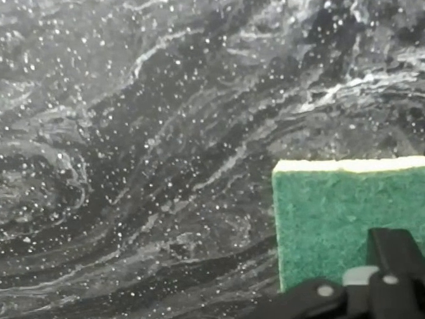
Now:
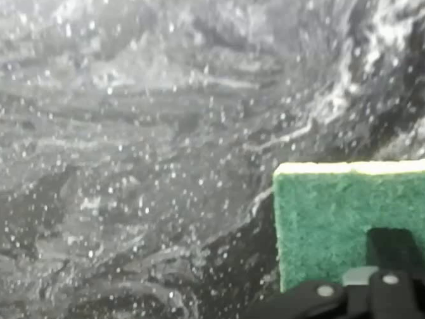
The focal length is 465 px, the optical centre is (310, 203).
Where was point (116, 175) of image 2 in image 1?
[1, 27]
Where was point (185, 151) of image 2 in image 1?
[68, 4]
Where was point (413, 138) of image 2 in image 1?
[284, 3]
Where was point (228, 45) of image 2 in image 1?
out of view
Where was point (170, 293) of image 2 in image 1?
[58, 154]
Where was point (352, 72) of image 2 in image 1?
out of view
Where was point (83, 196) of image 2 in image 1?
out of view
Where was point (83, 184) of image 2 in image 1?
out of view
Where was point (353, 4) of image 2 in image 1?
out of view
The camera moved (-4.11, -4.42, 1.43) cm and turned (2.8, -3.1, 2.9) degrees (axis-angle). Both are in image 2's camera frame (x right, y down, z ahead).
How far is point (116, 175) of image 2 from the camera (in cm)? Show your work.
Match in image 1: (1, 27)
Lens distortion: small
Without the rotation = (1, 27) rotated by (-2.8, 3.1, -2.9) degrees = (33, 72)
Parallax in y = 72 - 175 = -103 px
Pixels from centre = 72 - 203 = -131 px
Depth = (focal length * move down - pixels from centre * move ahead) / parallax = (465 * (-4.42) - (-131) * 1.43) / (-103) = (-2055.3 - (-187.33)) / (-103) = -1867.97 / (-103) = 18.1 cm
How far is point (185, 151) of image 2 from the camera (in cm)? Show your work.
Match in image 1: (68, 4)
Lens distortion: small
Without the rotation = (68, 4) rotated by (-2.8, 3.1, -2.9) degrees = (95, 46)
Parallax in y = 46 - 151 = -105 px
Pixels from centre = 46 - 203 = -157 px
Depth = (focal length * move down - pixels from centre * move ahead) / parallax = (465 * (-4.42) - (-157) * 1.43) / (-105) = (-2055.3 - (-224.51)) / (-105) = -1830.79 / (-105) = 17.4 cm
